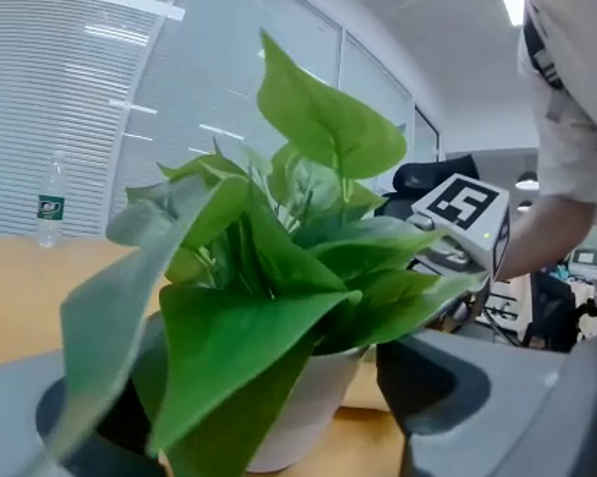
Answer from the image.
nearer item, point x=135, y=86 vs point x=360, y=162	point x=360, y=162
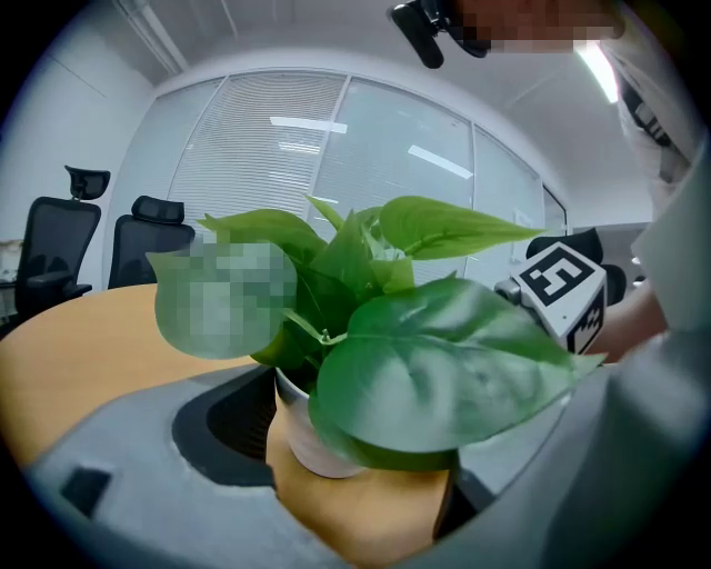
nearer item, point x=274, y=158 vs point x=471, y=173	point x=274, y=158
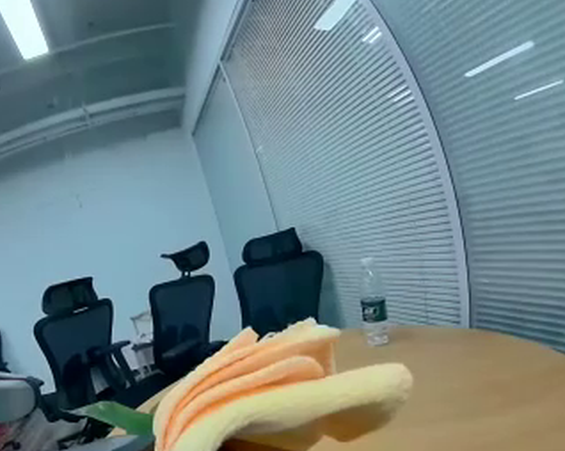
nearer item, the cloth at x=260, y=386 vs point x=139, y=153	the cloth at x=260, y=386
